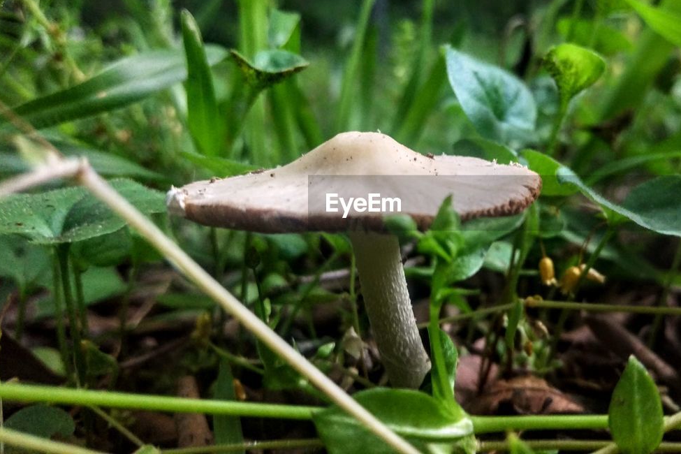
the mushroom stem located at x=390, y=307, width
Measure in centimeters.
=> 0.8 centimeters
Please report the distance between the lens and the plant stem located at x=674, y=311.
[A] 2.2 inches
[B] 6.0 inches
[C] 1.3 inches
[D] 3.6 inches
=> [B] 6.0 inches
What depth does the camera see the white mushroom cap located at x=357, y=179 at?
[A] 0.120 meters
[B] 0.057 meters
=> [A] 0.120 meters
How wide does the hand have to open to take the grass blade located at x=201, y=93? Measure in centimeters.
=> 0.6 centimeters
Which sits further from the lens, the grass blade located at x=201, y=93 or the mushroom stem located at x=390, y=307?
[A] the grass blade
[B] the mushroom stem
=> [A] the grass blade
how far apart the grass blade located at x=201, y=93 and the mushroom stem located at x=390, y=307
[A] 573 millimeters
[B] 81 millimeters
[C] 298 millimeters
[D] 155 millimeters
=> [B] 81 millimeters
